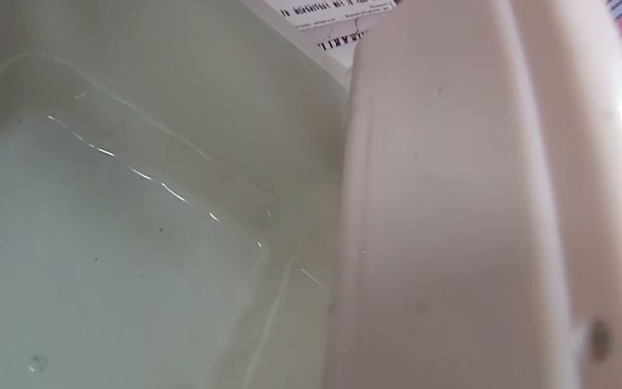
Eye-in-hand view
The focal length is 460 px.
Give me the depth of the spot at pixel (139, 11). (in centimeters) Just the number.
25.7
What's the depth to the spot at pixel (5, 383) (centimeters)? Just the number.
24.9
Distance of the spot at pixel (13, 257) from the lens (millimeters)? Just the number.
278
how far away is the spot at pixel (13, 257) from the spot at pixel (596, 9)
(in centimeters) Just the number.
29.7
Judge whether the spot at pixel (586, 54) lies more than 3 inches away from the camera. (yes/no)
No.
